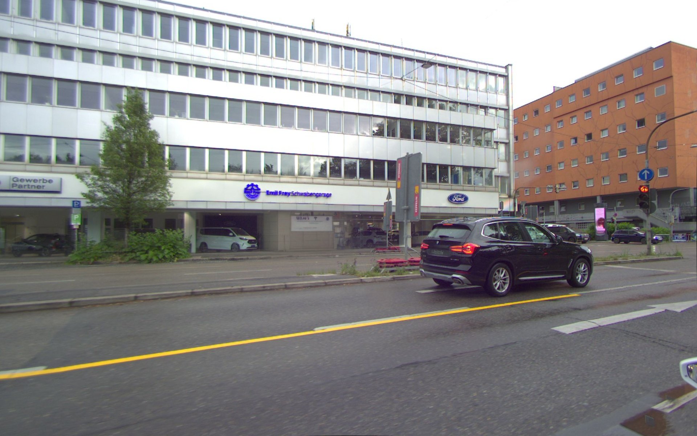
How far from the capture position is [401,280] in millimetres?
9183

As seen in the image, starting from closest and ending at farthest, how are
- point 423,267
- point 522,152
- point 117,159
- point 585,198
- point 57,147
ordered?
point 423,267, point 117,159, point 57,147, point 585,198, point 522,152

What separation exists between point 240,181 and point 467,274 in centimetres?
2117

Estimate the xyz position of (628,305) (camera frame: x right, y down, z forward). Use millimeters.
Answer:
(5096, 1491, 6559)

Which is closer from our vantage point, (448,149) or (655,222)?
(448,149)

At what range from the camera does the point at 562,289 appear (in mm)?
8059

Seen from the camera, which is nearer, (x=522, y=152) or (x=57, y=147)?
(x=57, y=147)

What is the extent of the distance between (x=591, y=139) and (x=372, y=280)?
6999cm

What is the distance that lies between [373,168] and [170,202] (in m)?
19.3

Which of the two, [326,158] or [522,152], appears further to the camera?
[522,152]

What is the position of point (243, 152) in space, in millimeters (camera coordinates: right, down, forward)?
(-7727, -4685, 25753)

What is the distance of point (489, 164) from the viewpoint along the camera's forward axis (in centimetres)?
3305

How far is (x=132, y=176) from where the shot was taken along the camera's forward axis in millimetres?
19718

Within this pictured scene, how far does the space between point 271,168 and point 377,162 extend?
960 centimetres

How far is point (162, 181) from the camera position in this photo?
21073 mm

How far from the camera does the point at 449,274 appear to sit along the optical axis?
7259 millimetres

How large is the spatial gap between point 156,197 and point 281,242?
8.79 m

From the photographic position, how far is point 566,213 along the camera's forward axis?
67.8 m

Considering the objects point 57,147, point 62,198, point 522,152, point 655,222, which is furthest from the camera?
point 522,152

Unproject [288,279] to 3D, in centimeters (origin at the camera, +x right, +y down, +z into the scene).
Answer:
(-150, 135, 850)

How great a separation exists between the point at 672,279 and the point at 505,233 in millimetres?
5259

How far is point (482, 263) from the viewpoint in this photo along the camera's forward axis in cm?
731

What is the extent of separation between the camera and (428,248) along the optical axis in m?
7.82
